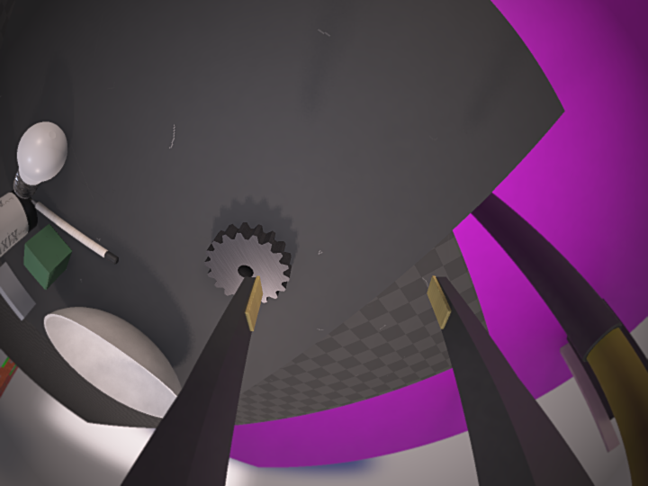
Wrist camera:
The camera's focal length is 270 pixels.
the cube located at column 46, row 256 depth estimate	6.0 inches
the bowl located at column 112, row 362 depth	10.3 inches
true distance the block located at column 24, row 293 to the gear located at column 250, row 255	16.9 inches
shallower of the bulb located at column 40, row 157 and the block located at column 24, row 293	The bulb
